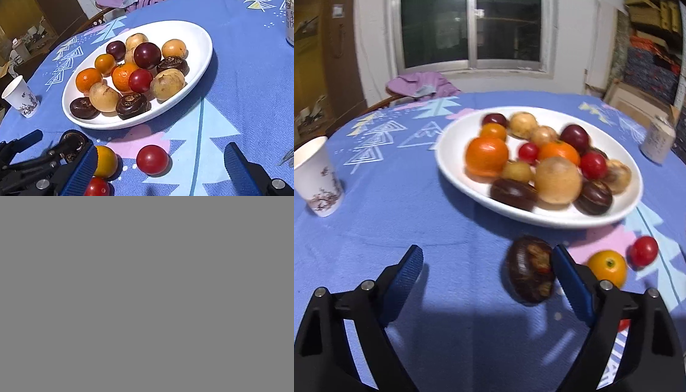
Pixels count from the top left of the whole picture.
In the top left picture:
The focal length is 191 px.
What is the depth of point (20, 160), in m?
0.274
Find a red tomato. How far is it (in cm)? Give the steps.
Position in the image: (153, 159)
Edges: (138, 152), (166, 167)
Size in the image = sqrt((166 - 138)^2 + (167 - 152)^2) = 32 px
Physical size ≈ 3.1 cm
Distance from the camera = focal length * physical size / size in the image = 191 * 3.1 / 32 = 18.5 cm
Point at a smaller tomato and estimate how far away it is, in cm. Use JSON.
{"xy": [97, 190], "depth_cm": 16.9}
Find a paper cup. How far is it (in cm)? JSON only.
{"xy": [20, 97], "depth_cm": 33.7}
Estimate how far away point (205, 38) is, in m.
0.271
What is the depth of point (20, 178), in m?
0.131
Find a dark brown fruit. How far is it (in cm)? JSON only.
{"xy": [80, 139], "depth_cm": 22.5}
